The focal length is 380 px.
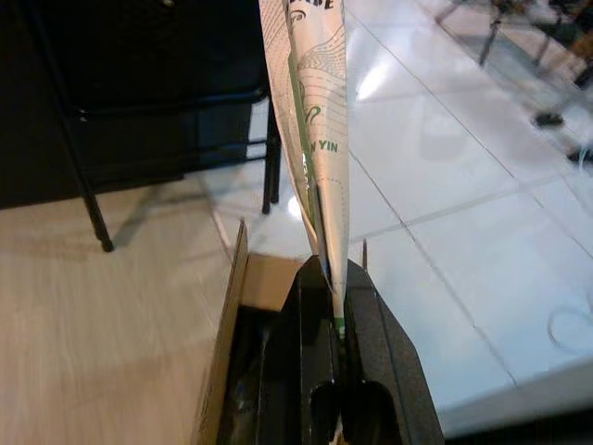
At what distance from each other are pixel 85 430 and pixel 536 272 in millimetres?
1002

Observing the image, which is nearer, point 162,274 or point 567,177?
point 162,274

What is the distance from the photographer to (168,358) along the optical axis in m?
0.69

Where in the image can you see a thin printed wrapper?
[315,110]

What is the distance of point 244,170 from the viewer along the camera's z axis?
1027mm

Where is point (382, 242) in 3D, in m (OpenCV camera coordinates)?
(0.208, 0.059, 0.910)

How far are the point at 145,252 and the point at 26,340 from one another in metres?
0.26

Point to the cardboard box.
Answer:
(221, 343)

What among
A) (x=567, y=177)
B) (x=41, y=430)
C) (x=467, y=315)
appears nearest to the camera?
(x=41, y=430)

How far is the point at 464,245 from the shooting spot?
93.6cm

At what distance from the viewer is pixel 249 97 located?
71.2cm

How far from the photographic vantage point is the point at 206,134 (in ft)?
2.72

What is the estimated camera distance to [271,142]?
811mm

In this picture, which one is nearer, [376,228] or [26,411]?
[26,411]

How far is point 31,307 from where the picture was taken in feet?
2.34

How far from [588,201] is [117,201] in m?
1.31

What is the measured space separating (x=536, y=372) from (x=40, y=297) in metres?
1.01

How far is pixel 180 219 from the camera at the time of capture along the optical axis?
0.89m

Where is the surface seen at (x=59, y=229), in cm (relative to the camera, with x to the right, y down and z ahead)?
(-52.7, 2.5, 83.3)
